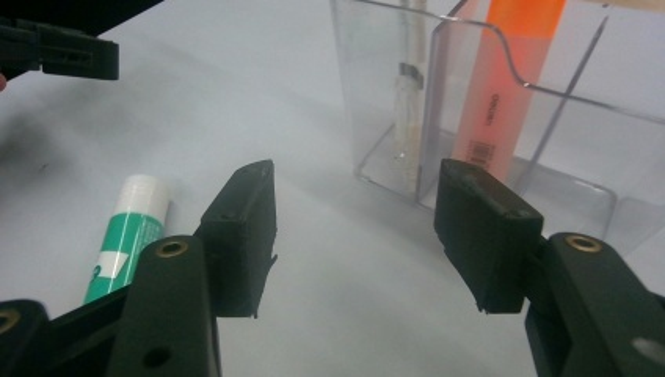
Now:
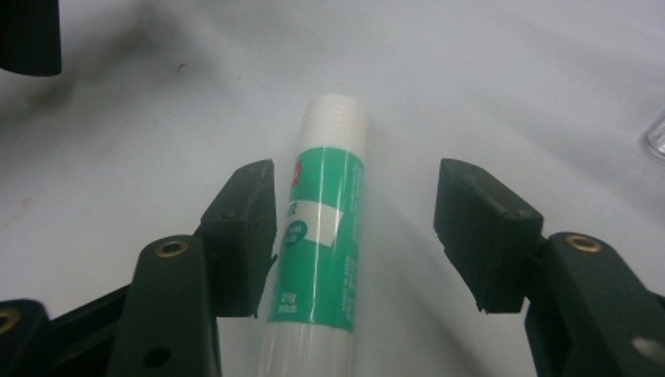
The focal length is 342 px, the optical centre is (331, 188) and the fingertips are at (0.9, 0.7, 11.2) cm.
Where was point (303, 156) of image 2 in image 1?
[112, 220]
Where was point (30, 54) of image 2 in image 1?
out of view
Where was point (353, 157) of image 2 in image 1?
[150, 218]
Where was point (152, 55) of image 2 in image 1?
[20, 161]
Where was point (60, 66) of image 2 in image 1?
out of view
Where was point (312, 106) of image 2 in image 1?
[123, 183]
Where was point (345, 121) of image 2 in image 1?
[148, 194]
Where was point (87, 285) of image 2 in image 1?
out of view
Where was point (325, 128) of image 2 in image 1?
[131, 199]
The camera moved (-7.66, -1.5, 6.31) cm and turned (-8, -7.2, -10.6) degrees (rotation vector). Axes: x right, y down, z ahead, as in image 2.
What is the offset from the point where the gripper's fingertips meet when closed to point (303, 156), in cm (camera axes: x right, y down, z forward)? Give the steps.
In image 1: (112, 220)
Lens distortion: small
With the camera's turn undone = (112, 220) rotated by (8, 7.2, 10.6) degrees = (170, 137)
Disparity in x = 170 - 303 = -133 px
Pixels from centre = 170 - 331 = -161 px
Depth = (focal length · move right - pixels from centre · move ahead) / disparity = (342 · (-7.66) - (-161) · 6.31) / (-133) = (-2619.72 - (-1015.91)) / (-133) = -1603.81 / (-133) = 12.1 cm
Right of the camera = (x - centre x) · depth / focal length = (303 - 331) · 12.1 / 342 = -1.0 cm
Down from the camera = (y - centre y) · depth / focal length = (156 - 188) · 12.1 / 342 = -1.1 cm
From the fingertips = (right, down, depth) - fingertips = (-1.0, -1.1, 12.1) - (0.9, 0.7, 11.2) = (-1.9, -1.8, 0.9) cm
Would the fingertips close on that exact spot? maybe
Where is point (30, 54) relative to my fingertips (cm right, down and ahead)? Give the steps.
In image 1: out of view, so can't triangulate
Depth ≈ 15.2 cm
Right of the camera = (x - centre x) · depth / focal length = (30 - 331) · 15.2 / 342 = -13.4 cm
Down from the camera = (y - centre y) · depth / focal length = (54 - 188) · 15.2 / 342 = -6.0 cm
From the fingertips = (right, down, depth) - fingertips = (-13.4, -6.0, 15.2) - (0.9, 0.7, 11.2) = (-14.3, -6.7, 4.0) cm
Would the fingertips close on that exact spot? no
